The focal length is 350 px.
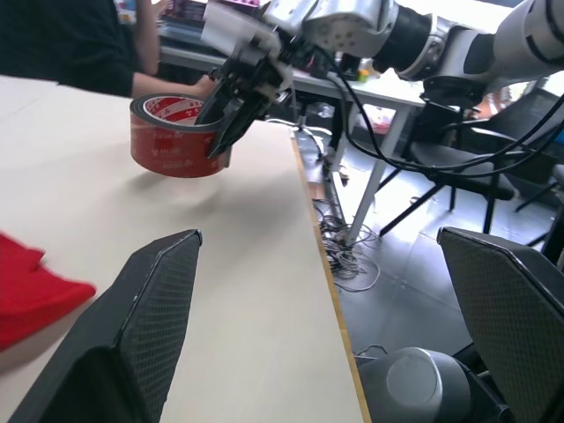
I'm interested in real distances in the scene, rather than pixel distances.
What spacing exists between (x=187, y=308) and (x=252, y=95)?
10.80 inches

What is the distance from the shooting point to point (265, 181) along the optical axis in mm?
421

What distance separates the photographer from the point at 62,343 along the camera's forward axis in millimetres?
56

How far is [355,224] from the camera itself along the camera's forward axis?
141.6 centimetres

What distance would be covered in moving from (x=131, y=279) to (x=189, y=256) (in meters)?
0.03

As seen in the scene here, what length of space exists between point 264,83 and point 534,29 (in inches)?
9.08

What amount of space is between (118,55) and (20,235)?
734 millimetres

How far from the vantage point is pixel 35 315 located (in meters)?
0.21

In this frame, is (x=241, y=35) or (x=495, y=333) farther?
(x=241, y=35)

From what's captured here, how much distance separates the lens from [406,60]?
35.1 cm

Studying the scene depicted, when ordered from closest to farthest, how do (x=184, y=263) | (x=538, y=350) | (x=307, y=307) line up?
(x=538, y=350), (x=184, y=263), (x=307, y=307)

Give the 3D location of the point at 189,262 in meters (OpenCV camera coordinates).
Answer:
(-0.024, 0.014, 0.090)

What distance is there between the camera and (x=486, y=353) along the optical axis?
0.256 feet

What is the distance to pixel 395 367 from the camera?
15.78 inches

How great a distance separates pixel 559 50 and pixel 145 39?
86.5 centimetres

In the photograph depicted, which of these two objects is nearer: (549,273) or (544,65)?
(549,273)

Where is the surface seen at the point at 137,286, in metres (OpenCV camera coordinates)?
(-0.027, 0.014, 0.065)

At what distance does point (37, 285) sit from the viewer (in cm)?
22.7

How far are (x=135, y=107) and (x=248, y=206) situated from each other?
0.14 meters

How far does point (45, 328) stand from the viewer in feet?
0.69

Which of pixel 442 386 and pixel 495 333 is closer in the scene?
pixel 495 333

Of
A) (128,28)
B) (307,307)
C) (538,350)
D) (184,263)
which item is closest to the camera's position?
(538,350)

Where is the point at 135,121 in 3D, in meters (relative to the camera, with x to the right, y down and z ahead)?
(-0.132, -0.080, 0.312)
